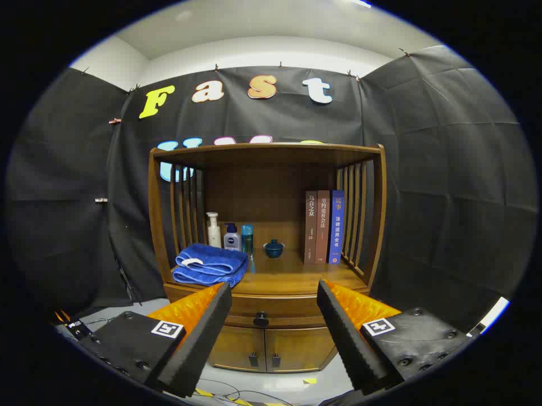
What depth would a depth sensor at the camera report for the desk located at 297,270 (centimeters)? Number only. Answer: 51.6
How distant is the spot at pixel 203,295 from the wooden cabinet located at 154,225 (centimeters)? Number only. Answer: 35.9
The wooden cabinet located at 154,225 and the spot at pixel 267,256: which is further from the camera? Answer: spot at pixel 267,256
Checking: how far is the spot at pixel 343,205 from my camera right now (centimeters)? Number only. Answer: 54.0
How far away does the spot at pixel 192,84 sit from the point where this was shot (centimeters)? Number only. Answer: 94.7
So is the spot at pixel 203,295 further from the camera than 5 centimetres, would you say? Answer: yes
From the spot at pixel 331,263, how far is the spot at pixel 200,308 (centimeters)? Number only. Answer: 54.5
